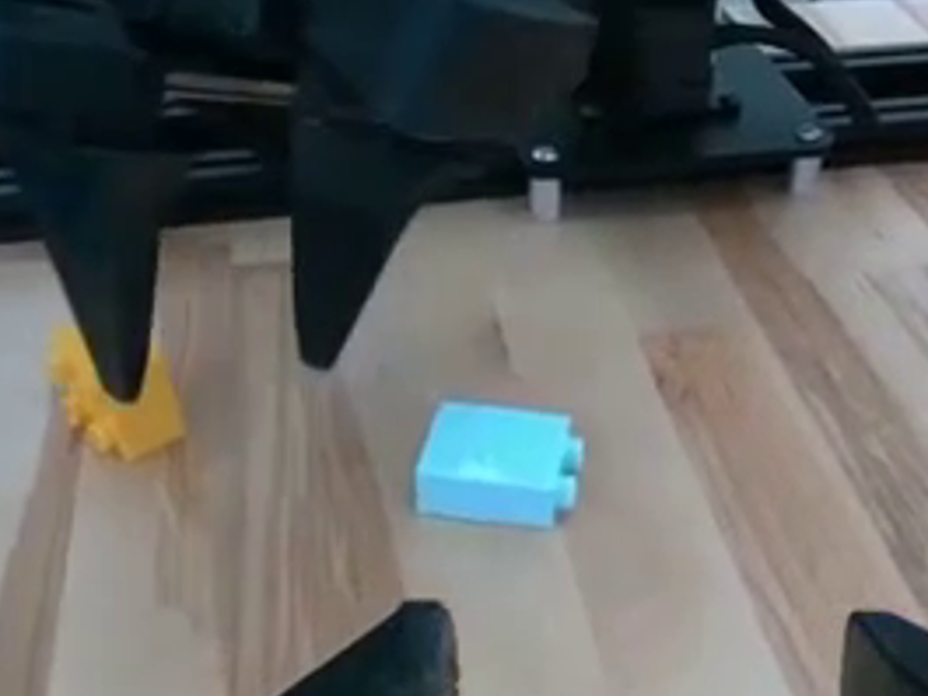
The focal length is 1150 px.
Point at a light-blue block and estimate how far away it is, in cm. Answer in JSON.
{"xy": [499, 456], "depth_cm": 31.8}
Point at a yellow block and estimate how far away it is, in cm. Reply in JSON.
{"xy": [134, 431], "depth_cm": 33.0}
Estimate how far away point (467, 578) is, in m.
0.30
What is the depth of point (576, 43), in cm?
25.2
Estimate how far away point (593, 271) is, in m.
0.42
